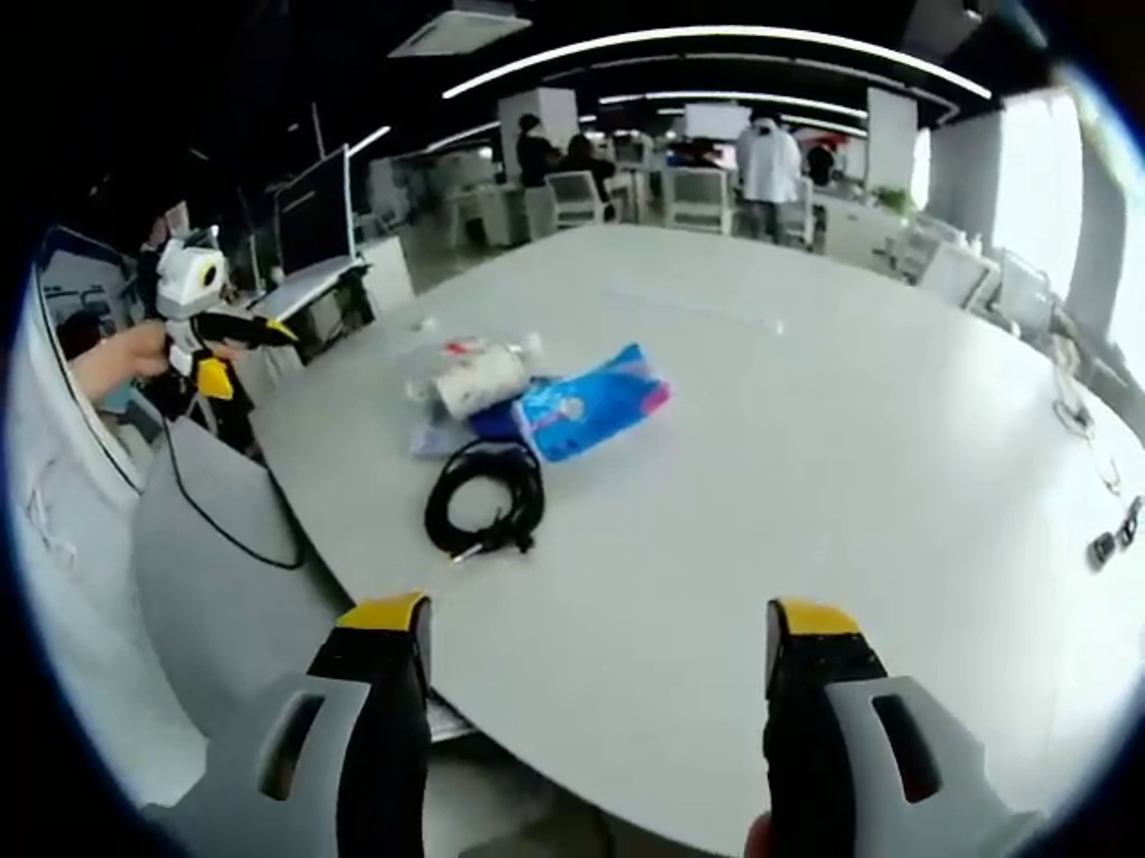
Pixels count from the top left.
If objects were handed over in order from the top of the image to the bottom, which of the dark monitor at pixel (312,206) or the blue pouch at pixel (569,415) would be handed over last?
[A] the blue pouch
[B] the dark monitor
[A]
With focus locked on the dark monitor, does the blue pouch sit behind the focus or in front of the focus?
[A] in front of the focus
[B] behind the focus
[A]
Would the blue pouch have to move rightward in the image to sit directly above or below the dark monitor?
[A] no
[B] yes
[A]
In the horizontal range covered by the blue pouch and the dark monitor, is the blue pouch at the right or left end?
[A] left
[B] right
[B]
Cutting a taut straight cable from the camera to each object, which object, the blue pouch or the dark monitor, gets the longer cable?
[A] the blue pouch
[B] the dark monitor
[B]
